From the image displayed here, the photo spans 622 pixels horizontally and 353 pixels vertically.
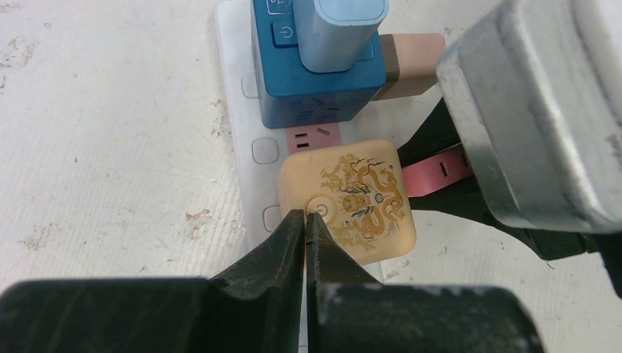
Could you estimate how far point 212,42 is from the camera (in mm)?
249

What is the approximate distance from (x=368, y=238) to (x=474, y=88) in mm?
104

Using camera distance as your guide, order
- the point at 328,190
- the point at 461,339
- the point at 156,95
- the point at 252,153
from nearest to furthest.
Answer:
the point at 461,339
the point at 328,190
the point at 252,153
the point at 156,95

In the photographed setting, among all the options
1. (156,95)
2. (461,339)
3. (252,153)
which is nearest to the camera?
(461,339)

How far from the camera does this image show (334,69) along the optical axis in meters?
0.15

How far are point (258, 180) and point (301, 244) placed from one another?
0.343 ft

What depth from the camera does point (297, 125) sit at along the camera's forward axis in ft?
0.70

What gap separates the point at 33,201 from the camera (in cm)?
22.2

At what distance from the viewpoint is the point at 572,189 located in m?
0.05

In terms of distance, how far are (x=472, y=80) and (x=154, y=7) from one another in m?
0.25

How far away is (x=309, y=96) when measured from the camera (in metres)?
0.16

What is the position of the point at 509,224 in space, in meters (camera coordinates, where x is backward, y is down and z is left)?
(-0.074, 0.010, -0.043)

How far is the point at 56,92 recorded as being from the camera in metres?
0.23

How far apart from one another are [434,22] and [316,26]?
190 mm

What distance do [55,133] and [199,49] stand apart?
10.9 cm

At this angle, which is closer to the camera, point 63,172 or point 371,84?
point 371,84

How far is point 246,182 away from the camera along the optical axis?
0.721 feet

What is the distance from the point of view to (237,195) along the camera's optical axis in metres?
0.24

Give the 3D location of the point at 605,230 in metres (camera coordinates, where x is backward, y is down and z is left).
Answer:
(-0.052, 0.008, -0.046)

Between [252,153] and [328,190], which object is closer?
[328,190]

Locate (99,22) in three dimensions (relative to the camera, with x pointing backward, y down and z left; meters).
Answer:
(-0.241, -0.106, 0.146)

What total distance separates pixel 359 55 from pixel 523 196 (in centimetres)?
11.8

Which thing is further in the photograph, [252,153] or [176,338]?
[252,153]
